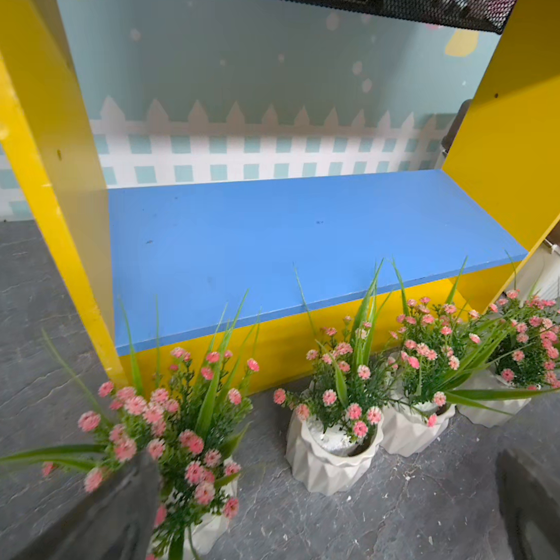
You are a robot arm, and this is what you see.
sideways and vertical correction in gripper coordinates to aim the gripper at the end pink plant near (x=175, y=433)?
left: 3.9 inches, then down: 3.8 inches
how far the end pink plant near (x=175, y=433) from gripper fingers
approx. 6.6 inches
